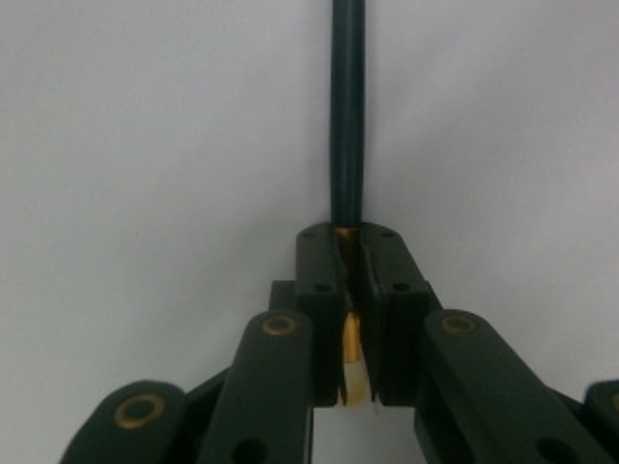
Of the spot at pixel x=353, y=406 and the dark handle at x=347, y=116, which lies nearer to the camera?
The dark handle at x=347, y=116, I think.
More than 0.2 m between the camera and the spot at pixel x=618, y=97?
Nope
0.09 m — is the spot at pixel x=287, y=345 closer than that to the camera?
Yep
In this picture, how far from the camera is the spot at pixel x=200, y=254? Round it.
Close to 0.11 m.
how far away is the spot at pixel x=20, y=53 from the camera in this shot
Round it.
That's 0.09 m.
